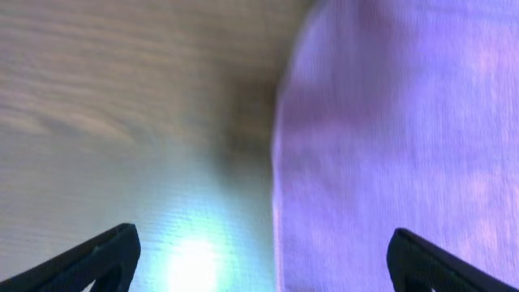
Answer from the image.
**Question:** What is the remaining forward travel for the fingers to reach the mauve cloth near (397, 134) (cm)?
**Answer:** About 9.6 centimetres.

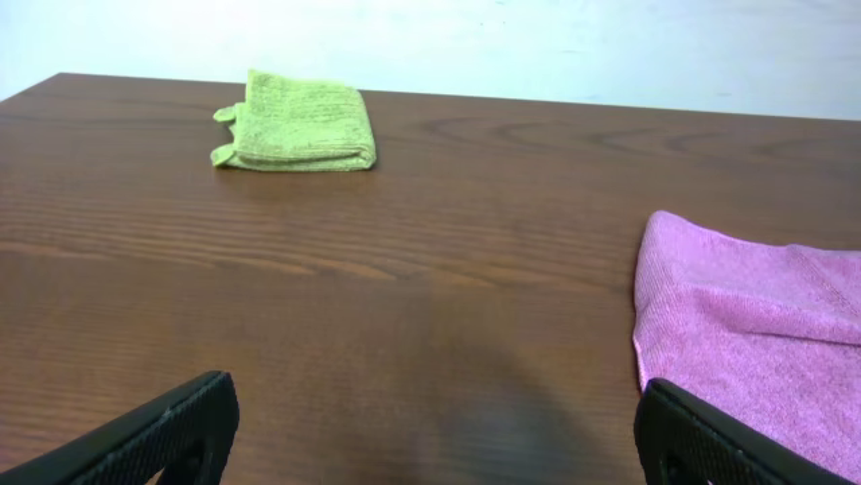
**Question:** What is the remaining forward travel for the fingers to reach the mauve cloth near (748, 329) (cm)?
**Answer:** About 17.5 centimetres.

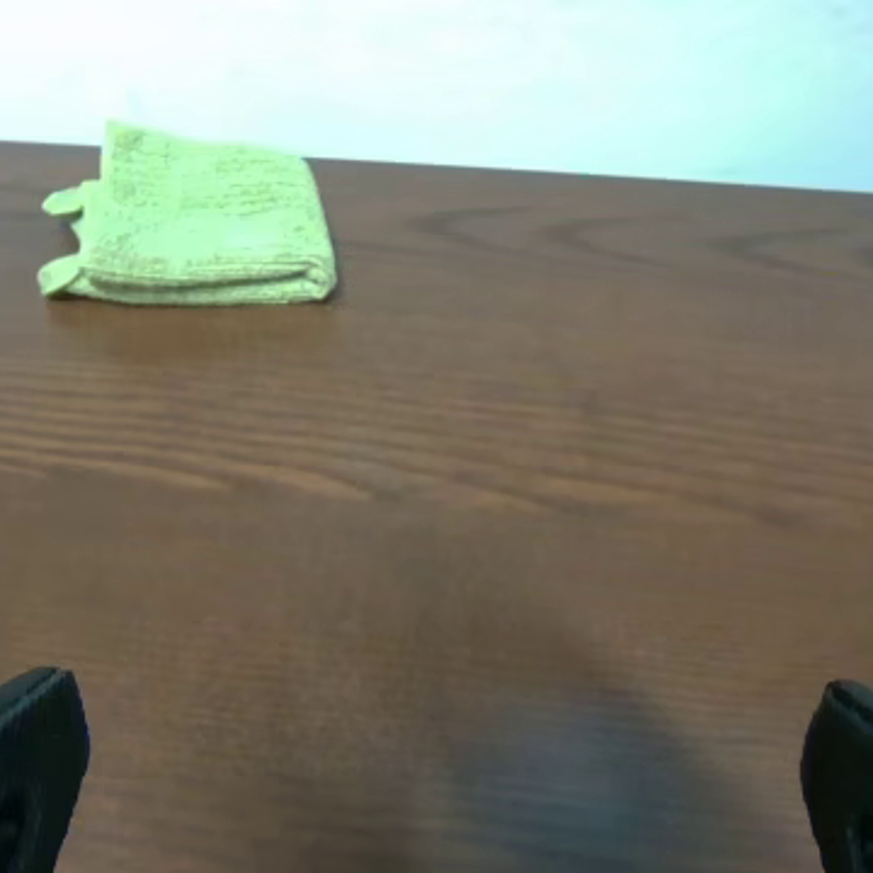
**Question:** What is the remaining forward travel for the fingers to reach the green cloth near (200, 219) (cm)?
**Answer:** About 37.3 centimetres.

